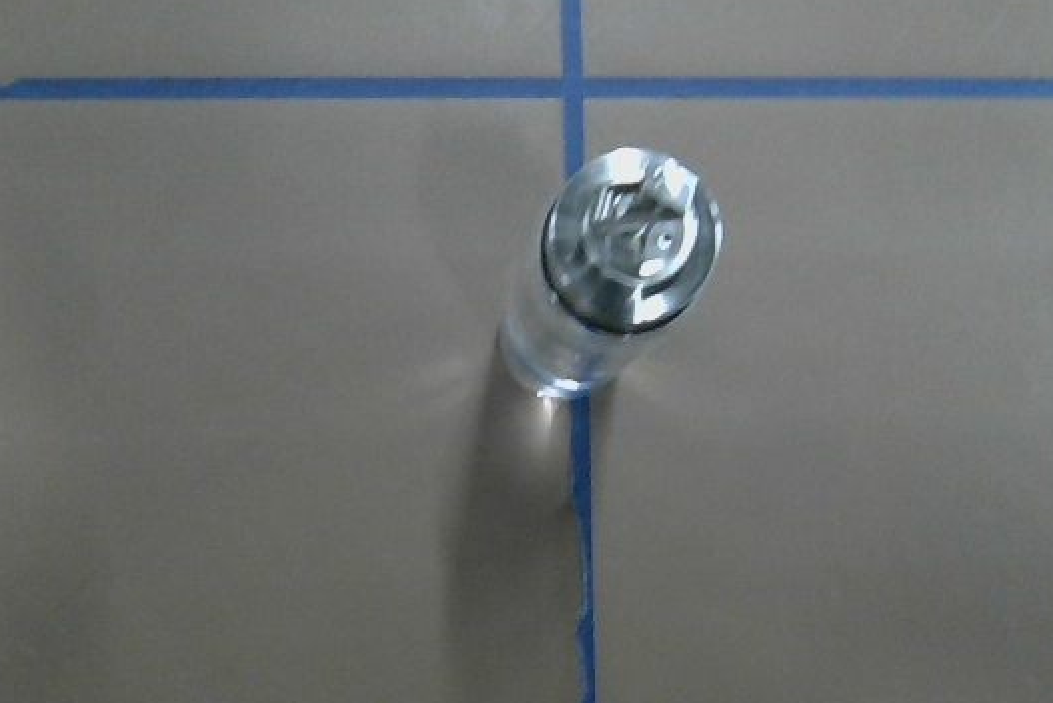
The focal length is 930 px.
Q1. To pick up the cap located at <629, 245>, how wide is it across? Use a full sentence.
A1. A gripper closing on the cap located at <629, 245> needs an opening of about 5.1 cm.

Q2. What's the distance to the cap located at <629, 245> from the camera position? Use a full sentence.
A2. The image puts the cap located at <629, 245> at a depth of 28.2 cm.

